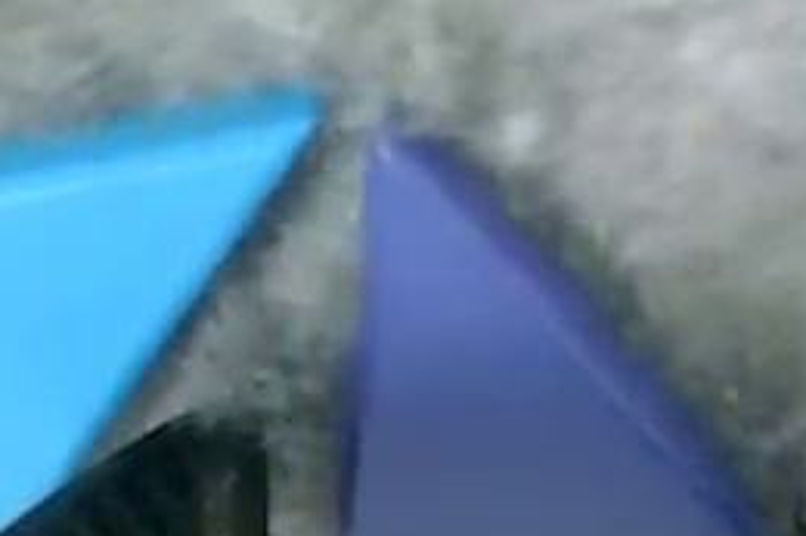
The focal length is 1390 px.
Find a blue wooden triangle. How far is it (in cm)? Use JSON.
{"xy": [537, 497], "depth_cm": 10.9}
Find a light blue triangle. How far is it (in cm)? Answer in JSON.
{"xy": [41, 264], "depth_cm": 10.1}
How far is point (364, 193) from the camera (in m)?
0.105
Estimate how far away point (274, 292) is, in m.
0.111
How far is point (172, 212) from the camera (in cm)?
9.8
